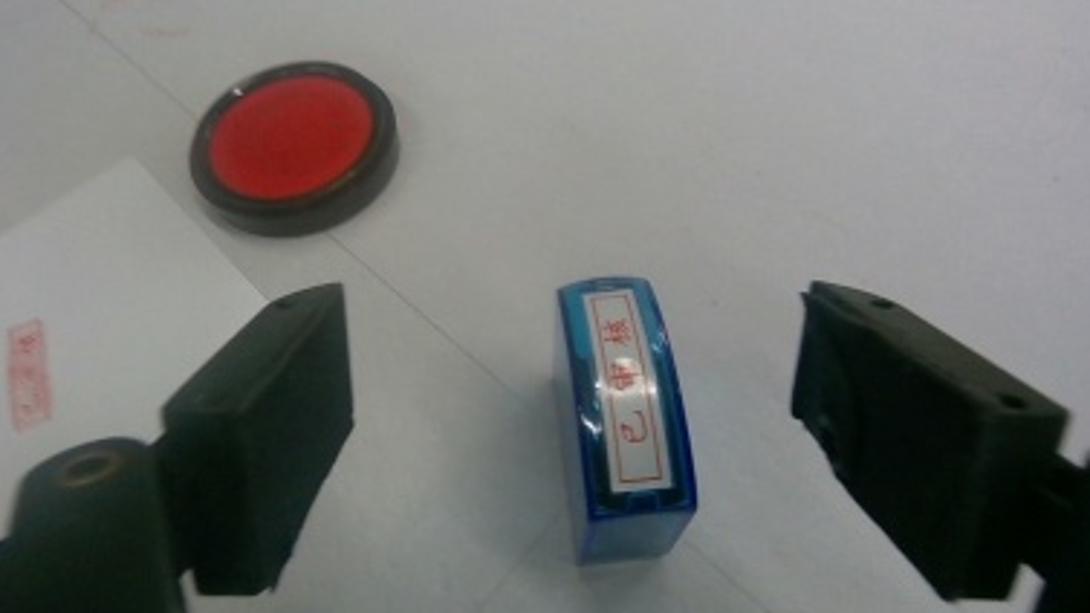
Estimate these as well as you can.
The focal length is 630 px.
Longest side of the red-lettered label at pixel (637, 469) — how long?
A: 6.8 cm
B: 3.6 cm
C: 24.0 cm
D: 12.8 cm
B
